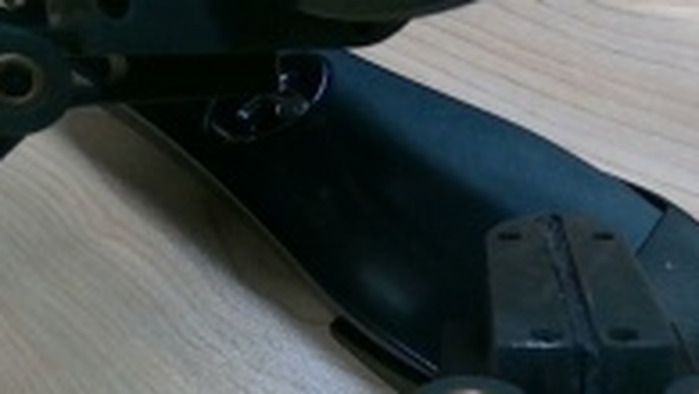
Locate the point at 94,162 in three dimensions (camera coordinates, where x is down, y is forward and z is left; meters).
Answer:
(-0.008, 0.195, 0.058)

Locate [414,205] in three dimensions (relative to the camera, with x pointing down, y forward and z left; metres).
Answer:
(0.002, 0.136, -0.012)

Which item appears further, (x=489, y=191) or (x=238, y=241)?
(x=238, y=241)

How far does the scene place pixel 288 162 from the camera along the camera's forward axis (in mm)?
154

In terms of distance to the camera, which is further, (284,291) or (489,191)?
(284,291)

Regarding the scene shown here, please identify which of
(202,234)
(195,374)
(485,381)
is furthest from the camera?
(202,234)

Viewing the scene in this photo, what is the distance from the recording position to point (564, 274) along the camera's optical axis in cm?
7.9

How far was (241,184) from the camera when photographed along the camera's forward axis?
0.156 metres

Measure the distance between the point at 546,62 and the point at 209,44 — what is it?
0.107m

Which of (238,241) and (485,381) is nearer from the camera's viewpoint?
(485,381)

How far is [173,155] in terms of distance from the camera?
0.568 feet

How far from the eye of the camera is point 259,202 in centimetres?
15.2

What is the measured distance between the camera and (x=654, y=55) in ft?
0.531

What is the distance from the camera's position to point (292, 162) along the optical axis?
0.154 metres

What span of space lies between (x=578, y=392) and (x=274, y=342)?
88mm

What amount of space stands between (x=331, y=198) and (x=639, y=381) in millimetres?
88

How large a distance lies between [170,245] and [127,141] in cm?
3.9

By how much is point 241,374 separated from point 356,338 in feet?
0.077

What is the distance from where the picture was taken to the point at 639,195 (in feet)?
0.374

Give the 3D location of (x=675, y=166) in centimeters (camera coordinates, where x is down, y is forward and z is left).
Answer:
(-0.6, 14.1, -6.2)

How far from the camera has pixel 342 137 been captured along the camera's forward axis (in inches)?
6.02

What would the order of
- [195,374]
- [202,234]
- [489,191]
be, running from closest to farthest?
1. [489,191]
2. [195,374]
3. [202,234]

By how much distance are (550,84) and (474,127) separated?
0.106 ft
